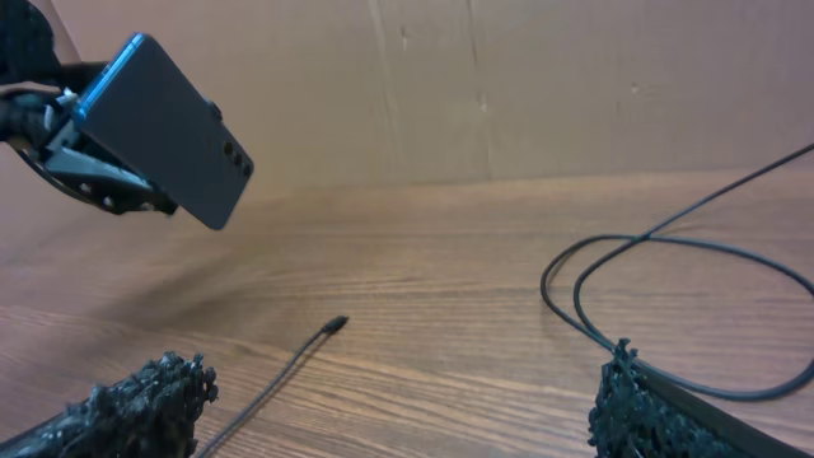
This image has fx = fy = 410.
**The phone at (143, 112), left or right of the fingertips, and how much?
a) 17.6 cm to the left
b) 17.6 cm to the right**
a)

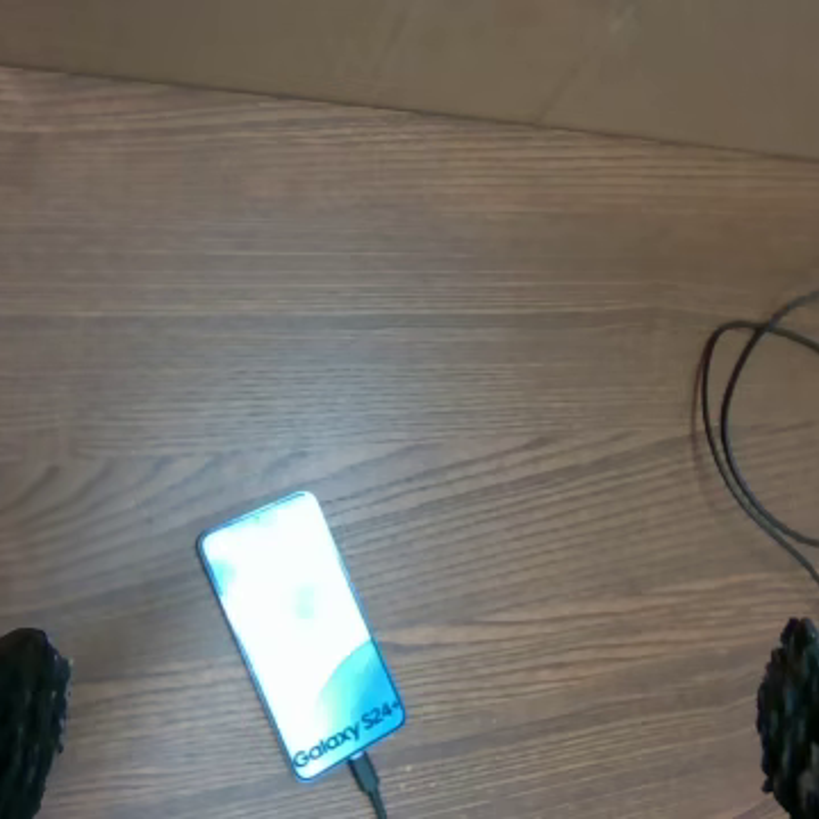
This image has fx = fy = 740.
**The phone at (269, 553), left or right of the fingertips, and how much?
a) 9.5 cm to the left
b) 9.5 cm to the right**
a)

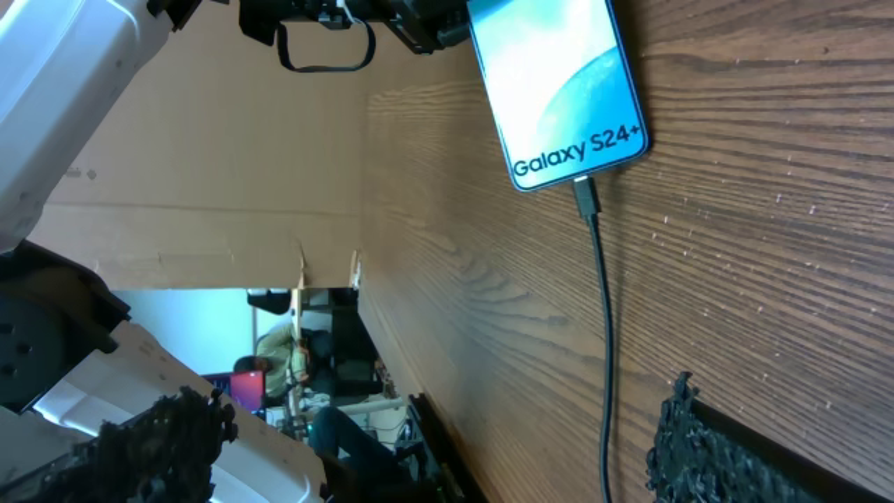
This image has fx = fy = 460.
**The phone at (548, 42), left or right of the fingertips, and how much?
a) 5.7 cm to the left
b) 5.7 cm to the right**
b)

